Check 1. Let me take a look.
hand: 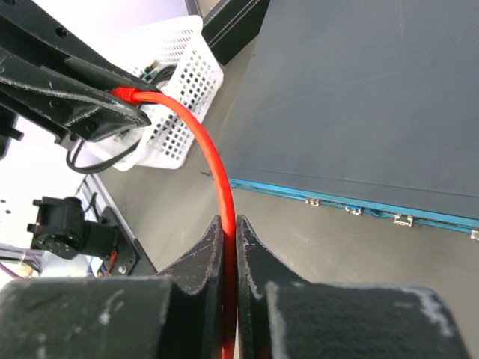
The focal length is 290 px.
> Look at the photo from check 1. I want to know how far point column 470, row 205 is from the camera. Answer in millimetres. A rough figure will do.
202 millimetres
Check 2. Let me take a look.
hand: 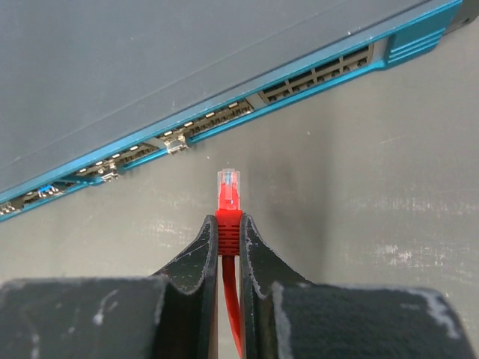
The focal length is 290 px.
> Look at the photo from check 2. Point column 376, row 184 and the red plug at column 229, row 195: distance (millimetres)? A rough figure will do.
79 millimetres
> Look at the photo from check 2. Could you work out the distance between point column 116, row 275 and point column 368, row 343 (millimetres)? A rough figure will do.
208 millimetres
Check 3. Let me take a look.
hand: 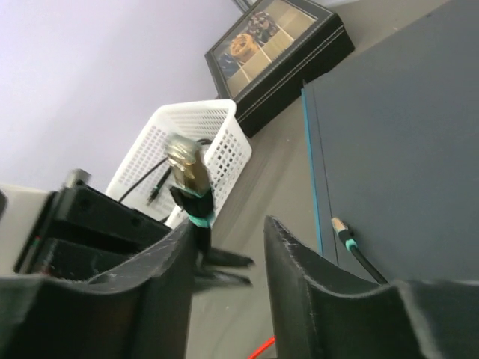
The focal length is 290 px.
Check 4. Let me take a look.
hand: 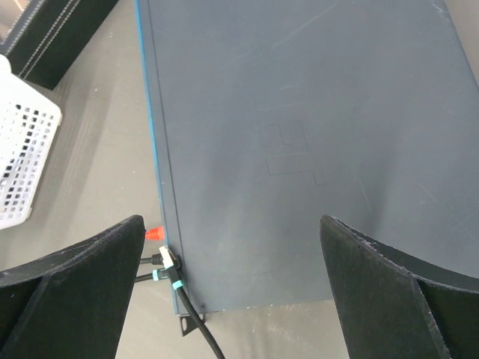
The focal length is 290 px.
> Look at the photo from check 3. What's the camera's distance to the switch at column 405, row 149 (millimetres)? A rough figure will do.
307 millimetres
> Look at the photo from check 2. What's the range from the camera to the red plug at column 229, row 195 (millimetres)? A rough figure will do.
143 millimetres
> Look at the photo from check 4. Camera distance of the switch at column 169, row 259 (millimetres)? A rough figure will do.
285 millimetres
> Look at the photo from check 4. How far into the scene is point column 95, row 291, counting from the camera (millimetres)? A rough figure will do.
96 millimetres
